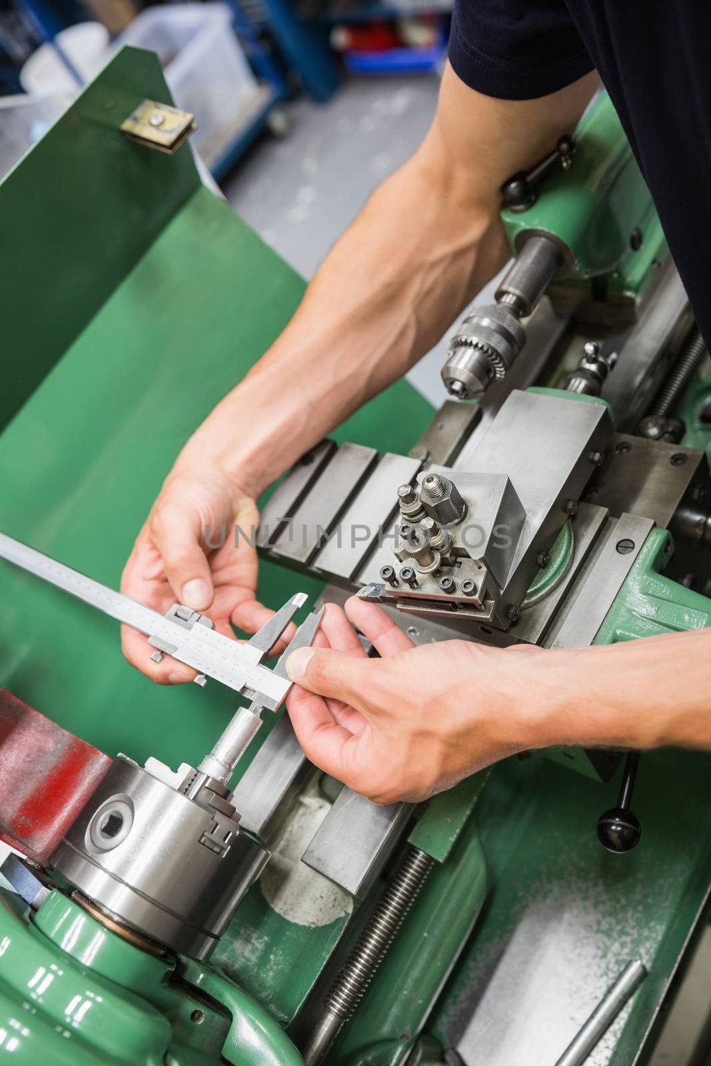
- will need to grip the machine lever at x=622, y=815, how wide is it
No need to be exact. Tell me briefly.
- 3 cm
